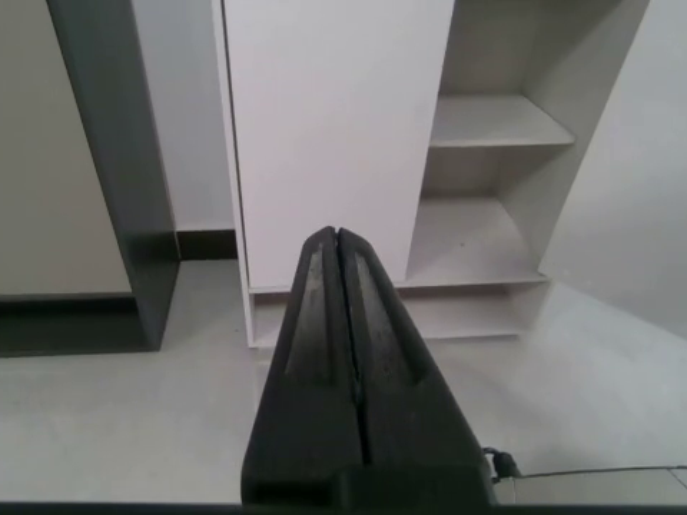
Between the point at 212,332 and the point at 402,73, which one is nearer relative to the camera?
the point at 402,73

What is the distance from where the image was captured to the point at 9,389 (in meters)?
0.711

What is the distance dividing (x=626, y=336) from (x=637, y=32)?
0.541 meters

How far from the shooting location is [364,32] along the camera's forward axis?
21.09 inches

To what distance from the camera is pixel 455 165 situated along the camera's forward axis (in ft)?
3.071

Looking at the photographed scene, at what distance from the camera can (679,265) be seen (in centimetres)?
67.8

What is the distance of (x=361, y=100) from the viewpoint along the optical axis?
0.579m

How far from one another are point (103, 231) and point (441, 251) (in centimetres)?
54.3

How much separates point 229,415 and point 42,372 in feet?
1.119

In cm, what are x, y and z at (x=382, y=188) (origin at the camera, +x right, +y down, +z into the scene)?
(5.2, -9.5, 65.4)

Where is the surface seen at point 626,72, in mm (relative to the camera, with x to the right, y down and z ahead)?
(347, -229, 612)

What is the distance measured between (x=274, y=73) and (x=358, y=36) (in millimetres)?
105

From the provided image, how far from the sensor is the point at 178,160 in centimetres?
87.4

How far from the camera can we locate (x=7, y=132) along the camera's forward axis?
53.4 centimetres

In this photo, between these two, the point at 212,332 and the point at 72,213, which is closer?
the point at 72,213

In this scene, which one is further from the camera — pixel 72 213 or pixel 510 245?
pixel 510 245

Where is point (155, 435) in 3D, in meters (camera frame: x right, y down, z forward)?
(-0.282, 0.267, 0.671)

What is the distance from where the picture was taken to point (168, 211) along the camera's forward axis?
90.1cm

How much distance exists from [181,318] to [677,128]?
0.809m

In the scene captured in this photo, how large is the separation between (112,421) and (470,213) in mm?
718

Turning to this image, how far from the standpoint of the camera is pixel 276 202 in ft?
2.116
